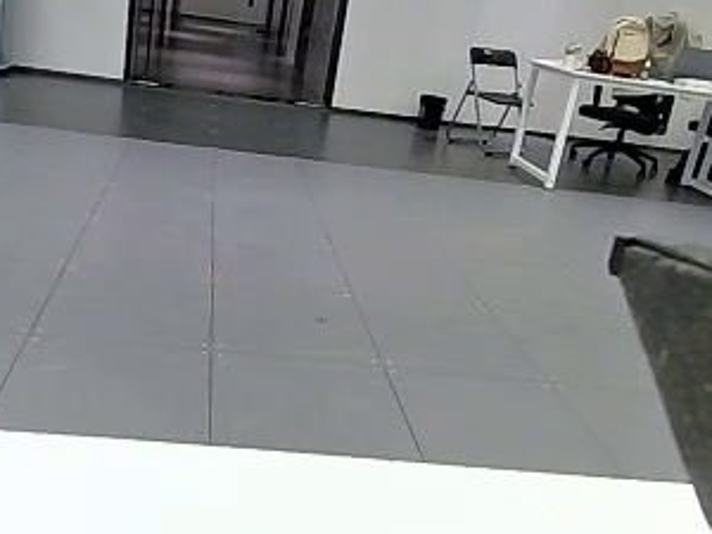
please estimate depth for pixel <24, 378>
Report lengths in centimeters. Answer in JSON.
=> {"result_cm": 152.2}
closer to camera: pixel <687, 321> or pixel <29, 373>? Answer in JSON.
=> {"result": "pixel <687, 321>"}
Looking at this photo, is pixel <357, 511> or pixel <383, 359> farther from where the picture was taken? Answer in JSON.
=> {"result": "pixel <383, 359>"}
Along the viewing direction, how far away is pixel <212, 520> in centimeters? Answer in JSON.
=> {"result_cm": 36.4}
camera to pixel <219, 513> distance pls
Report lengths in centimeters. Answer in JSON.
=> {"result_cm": 37.1}
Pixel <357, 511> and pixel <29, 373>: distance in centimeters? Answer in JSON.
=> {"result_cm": 135.1}
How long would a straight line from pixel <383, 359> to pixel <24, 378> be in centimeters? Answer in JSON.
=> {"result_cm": 87.7}
